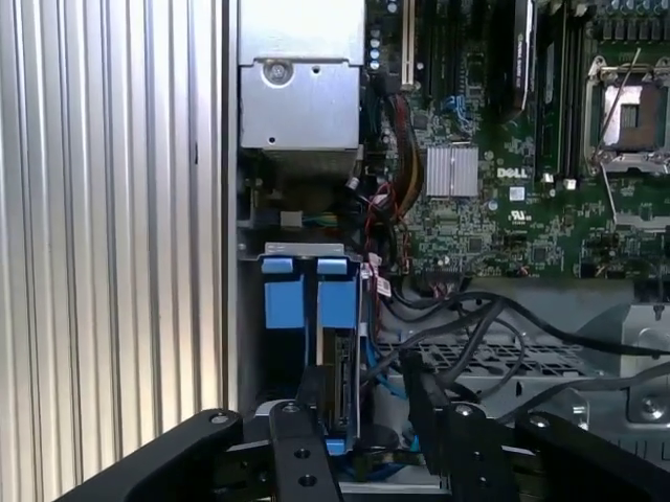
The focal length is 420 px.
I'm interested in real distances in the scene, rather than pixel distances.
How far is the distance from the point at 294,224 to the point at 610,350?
0.242m

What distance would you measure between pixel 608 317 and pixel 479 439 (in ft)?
0.876

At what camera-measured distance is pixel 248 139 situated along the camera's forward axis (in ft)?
0.713

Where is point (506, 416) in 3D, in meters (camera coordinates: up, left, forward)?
(-0.112, -0.120, 0.288)

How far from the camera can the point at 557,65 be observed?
1.106 feet

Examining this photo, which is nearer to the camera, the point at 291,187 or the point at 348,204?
the point at 348,204

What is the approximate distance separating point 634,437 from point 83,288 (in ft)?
1.532

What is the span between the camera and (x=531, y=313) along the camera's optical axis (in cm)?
36.8

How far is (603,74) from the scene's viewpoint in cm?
35.2

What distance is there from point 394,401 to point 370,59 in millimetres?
275

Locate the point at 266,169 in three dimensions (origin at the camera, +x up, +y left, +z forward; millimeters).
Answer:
(53, 42, 255)

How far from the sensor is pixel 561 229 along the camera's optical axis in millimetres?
364

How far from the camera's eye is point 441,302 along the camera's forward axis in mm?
357

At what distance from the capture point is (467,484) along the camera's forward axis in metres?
0.082

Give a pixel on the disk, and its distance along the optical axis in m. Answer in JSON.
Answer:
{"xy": [340, 379], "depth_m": 0.239}

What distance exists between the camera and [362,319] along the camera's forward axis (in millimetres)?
292

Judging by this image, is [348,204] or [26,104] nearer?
[348,204]
